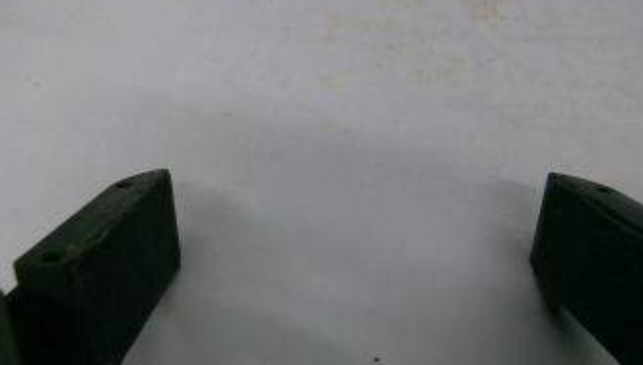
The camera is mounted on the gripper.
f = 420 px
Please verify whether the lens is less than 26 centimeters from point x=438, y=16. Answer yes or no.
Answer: Yes.
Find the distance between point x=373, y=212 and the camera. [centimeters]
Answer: ~10.7 centimeters.
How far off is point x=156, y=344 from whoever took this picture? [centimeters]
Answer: ~9.2 centimeters.
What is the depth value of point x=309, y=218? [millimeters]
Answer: ~106 millimeters.
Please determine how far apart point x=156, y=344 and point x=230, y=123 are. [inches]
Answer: ~2.3 inches.
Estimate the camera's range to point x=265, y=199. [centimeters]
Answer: ~10.8 centimeters.
